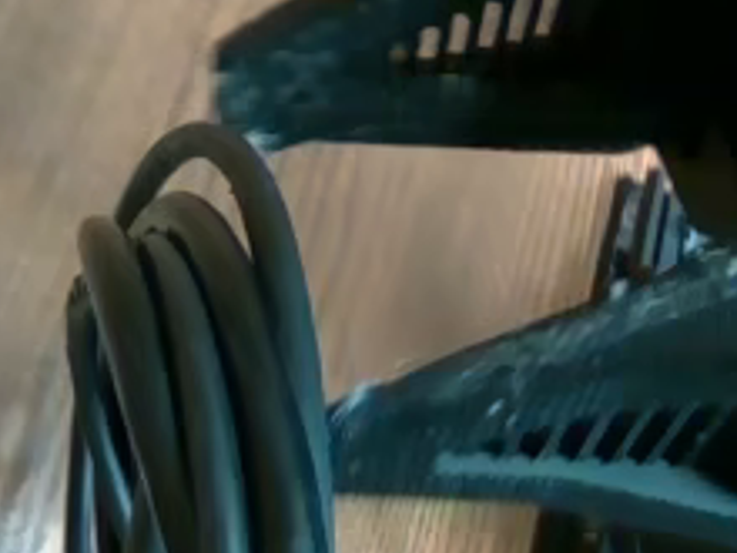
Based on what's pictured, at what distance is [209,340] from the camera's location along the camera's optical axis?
3.44 inches

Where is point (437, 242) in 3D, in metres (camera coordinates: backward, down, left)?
(-0.364, -0.010, -0.022)

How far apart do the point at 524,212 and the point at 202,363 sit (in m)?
0.334

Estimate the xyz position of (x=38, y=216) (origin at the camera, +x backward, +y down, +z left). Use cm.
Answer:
(-24.6, -1.3, 7.5)

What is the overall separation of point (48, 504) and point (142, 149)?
0.092 m

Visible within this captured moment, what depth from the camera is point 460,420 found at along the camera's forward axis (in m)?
0.115

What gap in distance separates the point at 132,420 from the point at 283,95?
7.2 cm

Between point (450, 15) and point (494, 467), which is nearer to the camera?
point (494, 467)

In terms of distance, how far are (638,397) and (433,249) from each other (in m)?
0.250

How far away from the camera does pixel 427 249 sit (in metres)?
0.360

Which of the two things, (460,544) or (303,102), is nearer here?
(303,102)

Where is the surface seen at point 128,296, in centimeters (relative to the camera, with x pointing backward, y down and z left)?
(-8.9, 0.2, 2.0)

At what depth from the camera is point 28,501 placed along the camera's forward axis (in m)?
0.230

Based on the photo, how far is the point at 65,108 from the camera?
0.257 meters

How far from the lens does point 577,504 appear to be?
13.5cm

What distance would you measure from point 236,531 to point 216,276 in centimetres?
2.2

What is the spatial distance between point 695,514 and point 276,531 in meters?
0.076

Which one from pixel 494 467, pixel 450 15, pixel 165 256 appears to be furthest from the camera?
pixel 450 15

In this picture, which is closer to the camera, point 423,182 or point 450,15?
point 450,15

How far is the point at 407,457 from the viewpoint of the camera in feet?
0.389

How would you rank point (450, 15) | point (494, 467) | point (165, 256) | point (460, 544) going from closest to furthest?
point (165, 256)
point (494, 467)
point (450, 15)
point (460, 544)

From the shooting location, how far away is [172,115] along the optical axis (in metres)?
0.283

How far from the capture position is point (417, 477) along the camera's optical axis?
12.1 centimetres
